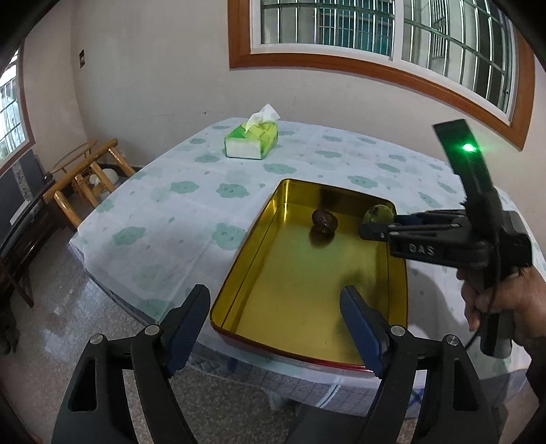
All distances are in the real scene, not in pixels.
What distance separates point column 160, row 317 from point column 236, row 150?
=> 15.3 in
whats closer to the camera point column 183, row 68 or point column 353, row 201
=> point column 353, row 201
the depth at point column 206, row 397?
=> 22.8 in
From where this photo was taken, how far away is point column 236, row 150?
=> 18.1 in
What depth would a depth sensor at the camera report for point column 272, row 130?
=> 19.4 in
